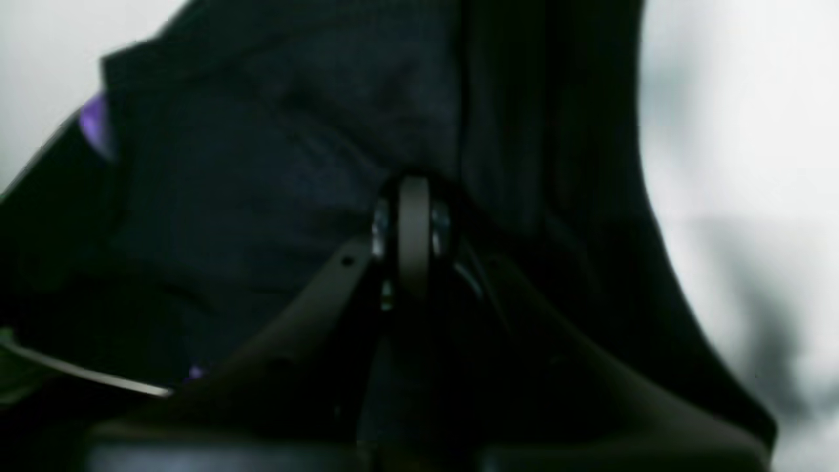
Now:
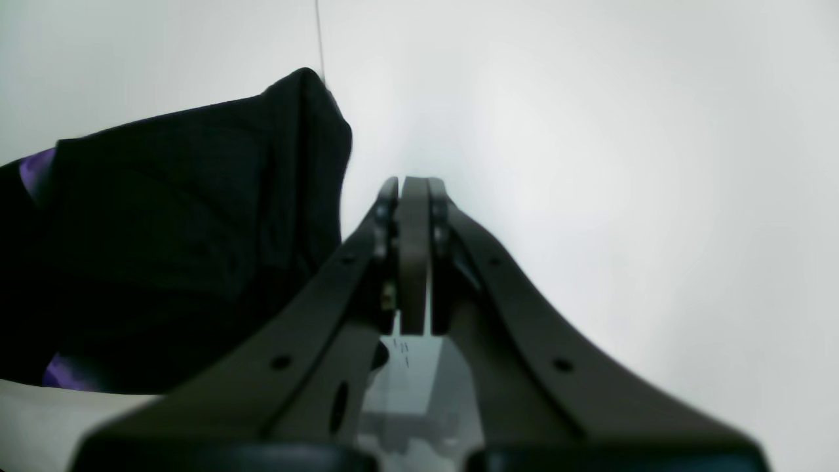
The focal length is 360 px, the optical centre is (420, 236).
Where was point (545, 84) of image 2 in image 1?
out of view
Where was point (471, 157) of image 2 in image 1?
out of view
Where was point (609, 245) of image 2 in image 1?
out of view
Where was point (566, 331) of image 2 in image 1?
on the gripper
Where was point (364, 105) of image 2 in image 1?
out of view
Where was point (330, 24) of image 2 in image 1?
out of view
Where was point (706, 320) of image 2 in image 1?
out of view
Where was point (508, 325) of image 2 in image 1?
on the gripper
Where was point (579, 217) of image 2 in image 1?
out of view
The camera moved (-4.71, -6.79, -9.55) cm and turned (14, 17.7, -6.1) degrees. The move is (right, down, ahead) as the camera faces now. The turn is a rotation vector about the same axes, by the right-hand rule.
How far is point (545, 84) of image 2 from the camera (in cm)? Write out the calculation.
Same point in image 1: out of view, so can't triangulate
Depth ≈ 21.9 cm
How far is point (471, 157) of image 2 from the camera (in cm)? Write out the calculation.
Same point in image 1: out of view, so can't triangulate
Depth ≈ 22.4 cm
